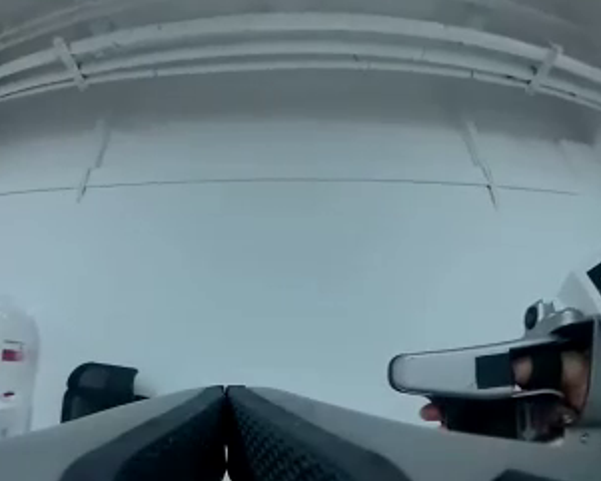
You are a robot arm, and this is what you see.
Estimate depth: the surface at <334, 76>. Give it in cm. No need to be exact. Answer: roughly 234 centimeters
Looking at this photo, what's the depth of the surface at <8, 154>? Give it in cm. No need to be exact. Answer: roughly 174 centimeters
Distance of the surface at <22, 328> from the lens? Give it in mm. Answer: roughly 1143 millimeters
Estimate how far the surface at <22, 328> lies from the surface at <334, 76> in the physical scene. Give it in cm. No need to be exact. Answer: roughly 282 centimeters
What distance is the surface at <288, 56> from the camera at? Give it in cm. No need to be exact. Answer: roughly 176 centimeters
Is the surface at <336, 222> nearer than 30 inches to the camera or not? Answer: nope
